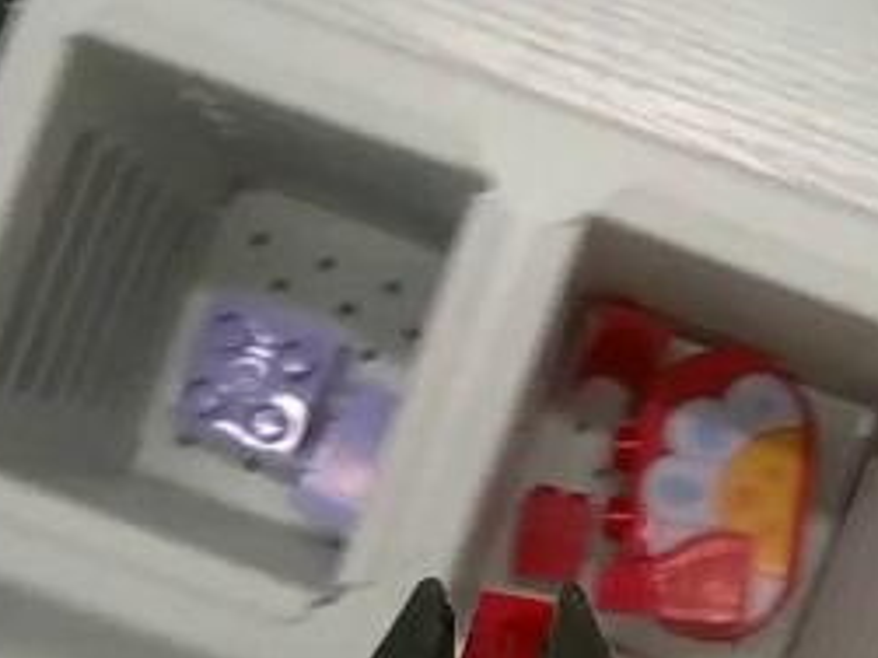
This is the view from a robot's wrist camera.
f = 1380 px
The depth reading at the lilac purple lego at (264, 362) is 0.309 m.
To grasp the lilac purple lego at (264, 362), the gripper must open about 0.032 m.
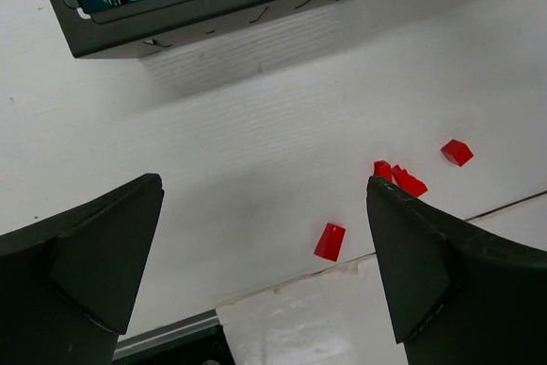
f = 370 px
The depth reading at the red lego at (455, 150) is 0.336 m.
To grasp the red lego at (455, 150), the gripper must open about 0.023 m.
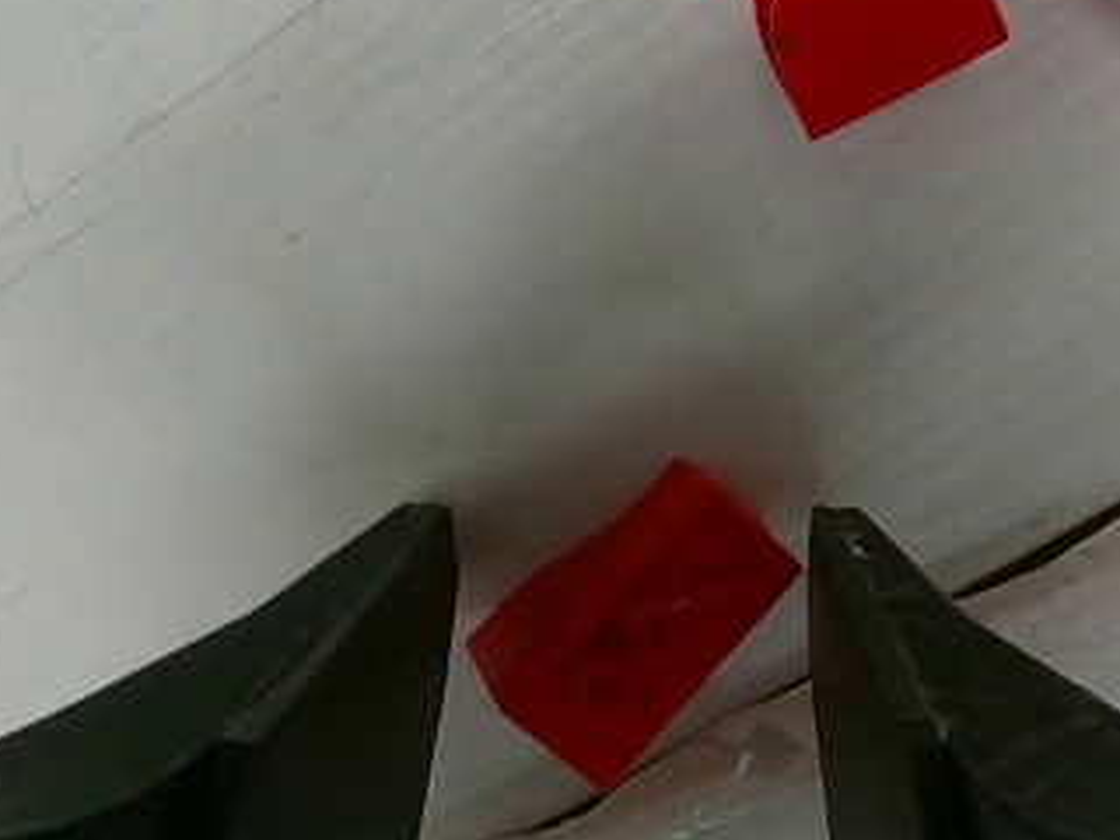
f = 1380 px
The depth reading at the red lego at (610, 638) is 0.143 m.
